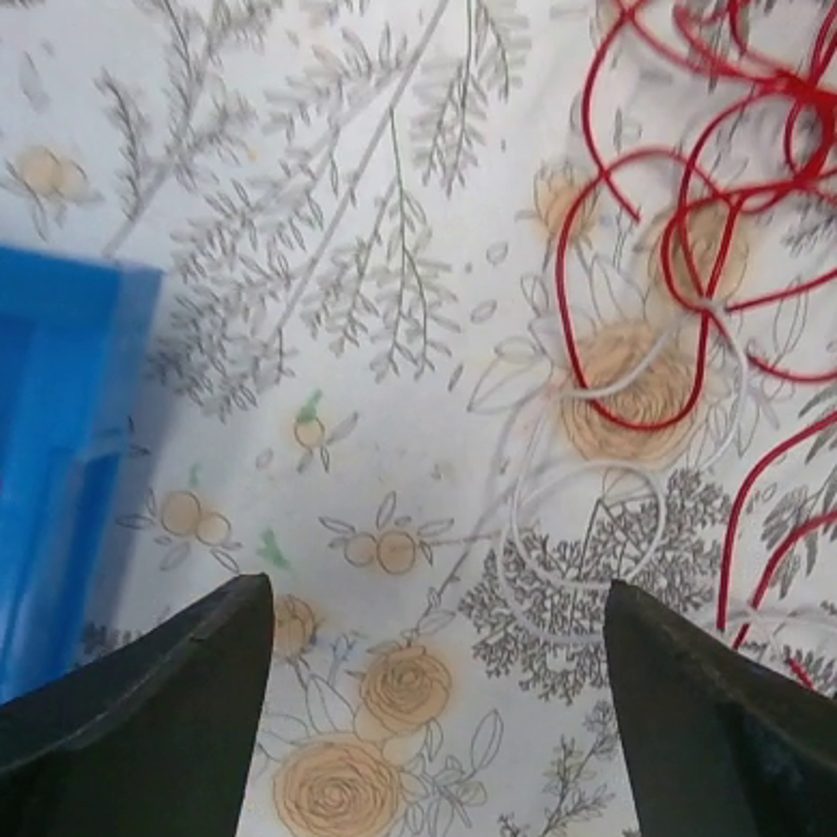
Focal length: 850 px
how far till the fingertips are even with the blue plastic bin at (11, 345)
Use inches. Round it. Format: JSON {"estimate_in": 4}
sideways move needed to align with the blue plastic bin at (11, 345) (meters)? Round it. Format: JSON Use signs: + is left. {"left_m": 0.11}
